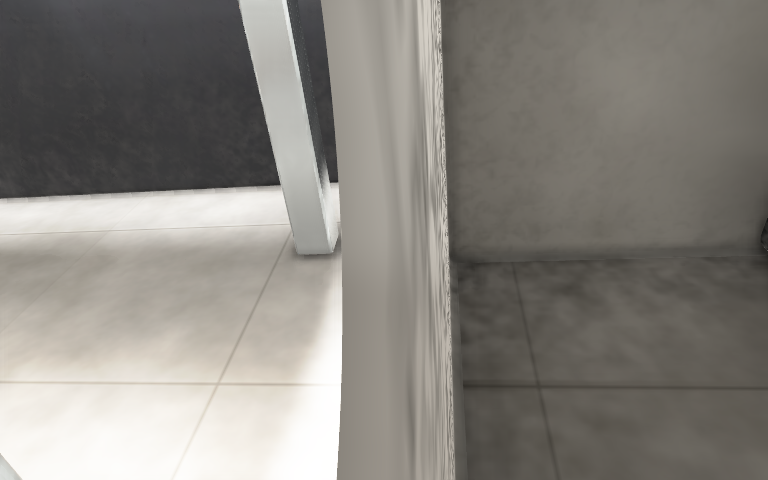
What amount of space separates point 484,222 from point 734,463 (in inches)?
24.99

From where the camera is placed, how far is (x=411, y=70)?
2.59 inches

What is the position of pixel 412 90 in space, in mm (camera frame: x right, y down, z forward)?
(4, -20, 67)

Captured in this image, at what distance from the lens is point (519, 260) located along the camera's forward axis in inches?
46.48

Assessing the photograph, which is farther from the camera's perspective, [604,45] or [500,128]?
[500,128]

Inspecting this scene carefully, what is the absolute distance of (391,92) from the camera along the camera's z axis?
4.0 cm

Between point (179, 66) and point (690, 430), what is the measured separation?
5.065 feet

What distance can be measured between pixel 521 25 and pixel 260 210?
3.116ft

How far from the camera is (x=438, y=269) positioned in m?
0.177

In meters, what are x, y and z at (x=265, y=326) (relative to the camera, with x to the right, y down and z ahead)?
(-0.260, 0.190, 1.071)

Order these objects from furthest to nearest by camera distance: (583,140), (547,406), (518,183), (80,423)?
(518,183)
(583,140)
(80,423)
(547,406)

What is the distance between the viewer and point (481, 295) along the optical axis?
1.087 m

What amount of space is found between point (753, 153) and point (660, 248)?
10.50 inches

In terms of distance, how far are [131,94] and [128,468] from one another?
117.1 cm

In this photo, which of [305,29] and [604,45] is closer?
[604,45]

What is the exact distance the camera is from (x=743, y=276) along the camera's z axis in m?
1.054

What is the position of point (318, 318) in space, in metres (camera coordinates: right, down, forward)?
(-0.144, 0.173, 1.076)

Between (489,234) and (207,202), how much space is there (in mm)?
962

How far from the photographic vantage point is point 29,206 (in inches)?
68.55

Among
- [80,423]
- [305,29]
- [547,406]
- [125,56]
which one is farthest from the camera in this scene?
[125,56]

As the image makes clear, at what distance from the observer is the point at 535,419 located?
0.808 metres

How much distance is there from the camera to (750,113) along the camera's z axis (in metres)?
0.961

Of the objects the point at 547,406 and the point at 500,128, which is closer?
the point at 547,406
